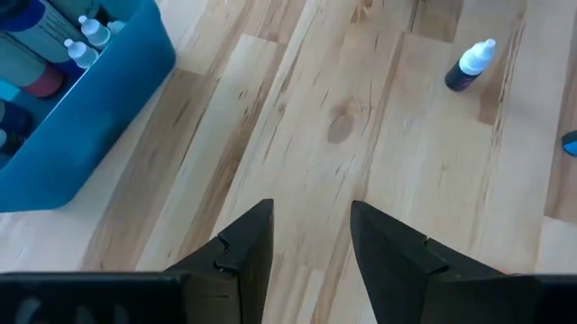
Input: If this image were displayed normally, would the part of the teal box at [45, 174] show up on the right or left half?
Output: left
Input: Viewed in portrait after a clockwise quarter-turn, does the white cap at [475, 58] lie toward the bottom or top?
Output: bottom
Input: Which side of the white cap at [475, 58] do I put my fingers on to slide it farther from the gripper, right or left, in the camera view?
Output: left
